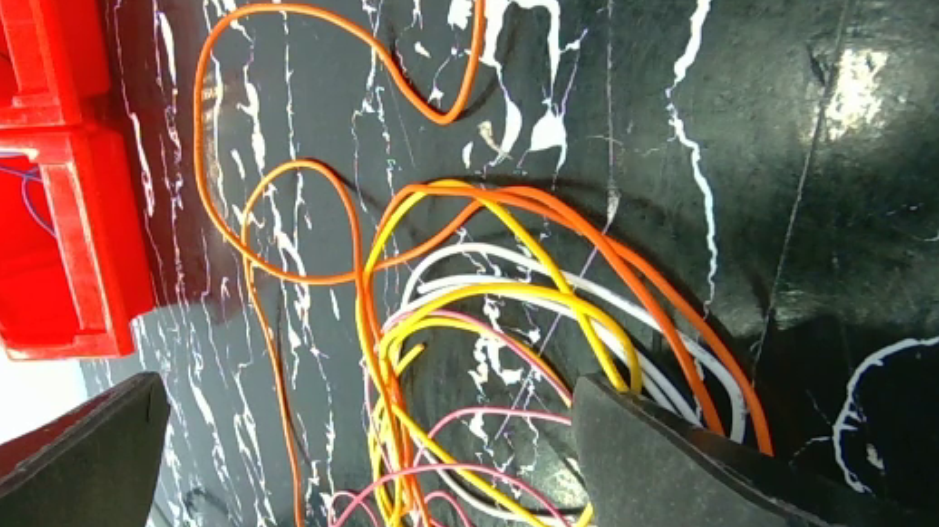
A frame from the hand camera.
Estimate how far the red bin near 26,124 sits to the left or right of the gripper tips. 15.6 centimeters left
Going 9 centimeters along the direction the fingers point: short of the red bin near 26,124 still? yes
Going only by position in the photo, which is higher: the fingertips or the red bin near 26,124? the red bin near 26,124
